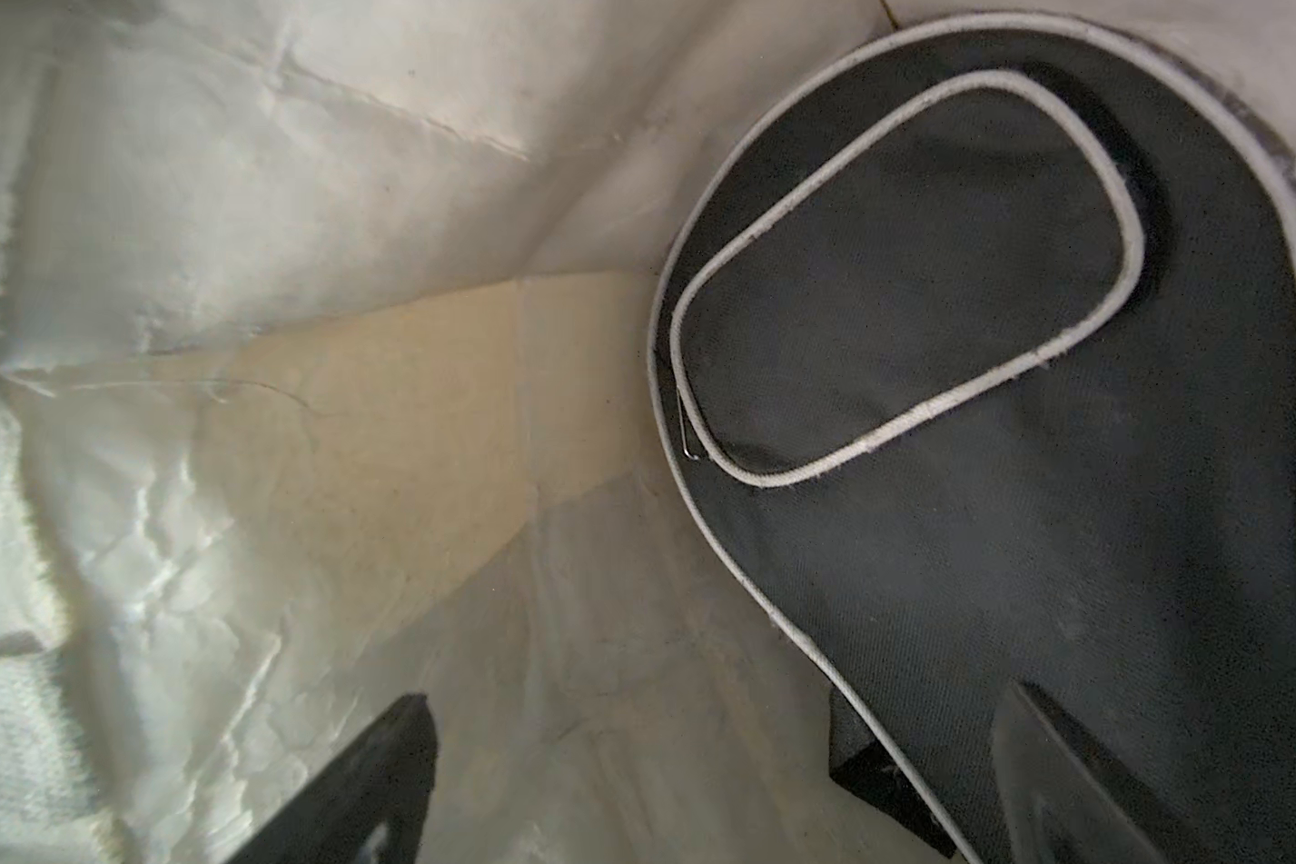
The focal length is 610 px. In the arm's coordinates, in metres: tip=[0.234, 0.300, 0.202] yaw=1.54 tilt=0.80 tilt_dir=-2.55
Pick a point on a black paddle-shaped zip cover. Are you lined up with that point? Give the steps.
Black paddle-shaped zip cover: pixel (1000, 439)
Where the gripper would land if lowered vertically: (890, 616)
Offset right in the picture ≈ 0.037 m
Offset up in the picture ≈ 0.053 m
Picture right, in the arm's axes = (cos(yaw), sin(yaw)) = (cos(1.54), sin(1.54)) = (0.031, 1.000)
Picture up, in the arm's axes = (-sin(yaw), cos(yaw)) = (-1.000, 0.031)
Move = offset right · picture right + offset up · picture up = 0.037 · (0.031, 1.000) + 0.053 · (-1.000, 0.031) = (-0.052, 0.039) m
New position = tip + move = (0.234, 0.300) + (-0.052, 0.039) = (0.182, 0.339) m
Distance to move = √((-0.052)² + 0.039²) = 0.065 m
Lined up (within 0.02 m)? 0.065 ≥ 0.02, so no
